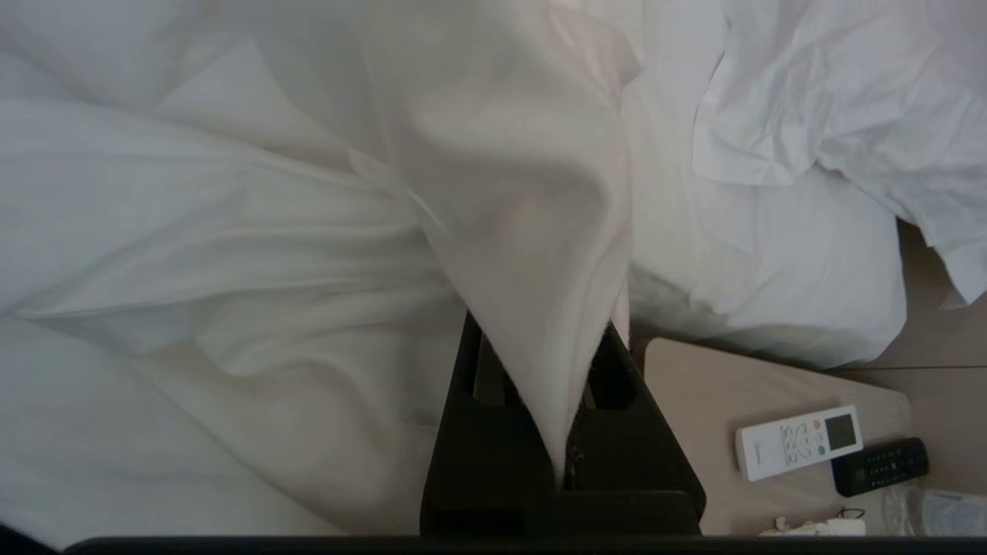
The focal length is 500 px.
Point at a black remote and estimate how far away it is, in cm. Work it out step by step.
Position in the image: (878, 465)
Endpoints: (874, 444), (886, 486)
Span in the image = sqrt((886 - 874)^2 + (486 - 444)^2) = 44 px
Real span: about 4.8 cm
Depth = focal length * real span / span in the image = 500 * 4.8 / 44 = 54.5 cm
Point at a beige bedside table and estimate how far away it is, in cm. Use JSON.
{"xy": [709, 386], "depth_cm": 49.2}
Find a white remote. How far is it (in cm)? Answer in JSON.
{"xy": [797, 443], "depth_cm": 51.7}
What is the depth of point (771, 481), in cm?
50.8
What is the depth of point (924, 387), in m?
0.653
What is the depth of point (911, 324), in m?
0.668
